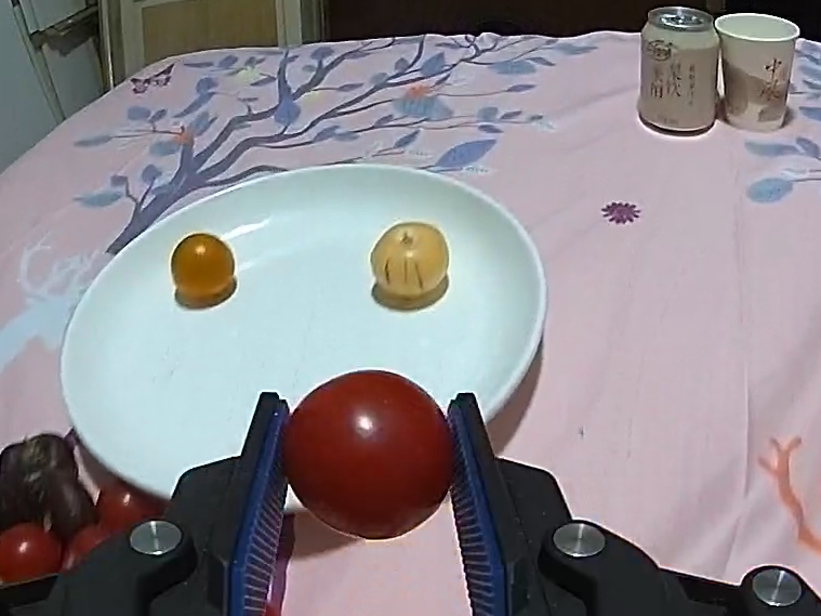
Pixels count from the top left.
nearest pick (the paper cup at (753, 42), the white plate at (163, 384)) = white plate
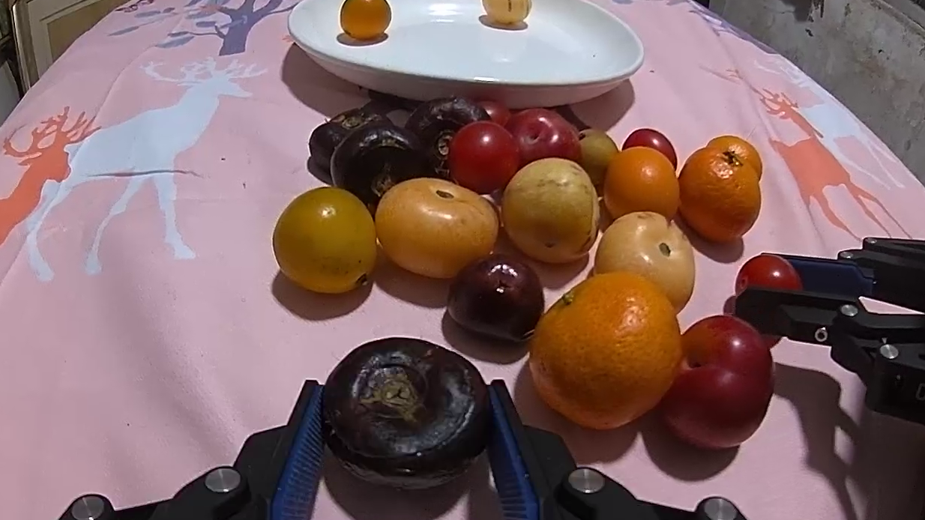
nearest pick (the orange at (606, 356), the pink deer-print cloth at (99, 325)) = orange
